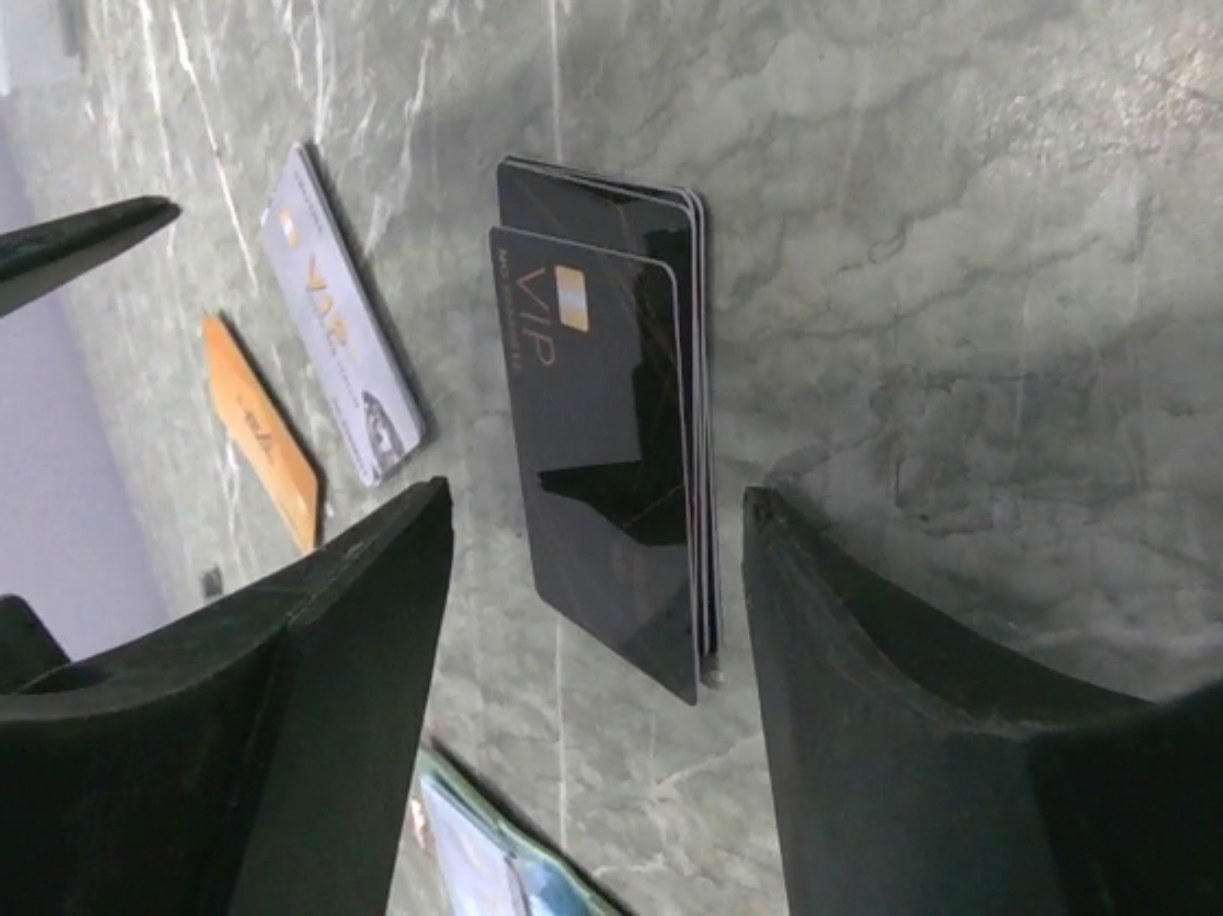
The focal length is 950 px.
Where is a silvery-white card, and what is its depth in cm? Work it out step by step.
Position in the image: (351, 358)
Endpoints: (276, 184), (398, 465)
Span in pixels = √((398 − 276)² + (465 − 184)²) = 306 px
True span ≈ 8.7 cm
Distance from the camera = focal length × true span ÷ span in pixels = 950 × 8.7 ÷ 306 = 27.0 cm
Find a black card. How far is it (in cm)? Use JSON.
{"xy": [584, 296], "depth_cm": 17.2}
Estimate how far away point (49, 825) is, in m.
0.051
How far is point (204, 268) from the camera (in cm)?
37.3
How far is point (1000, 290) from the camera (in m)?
0.109
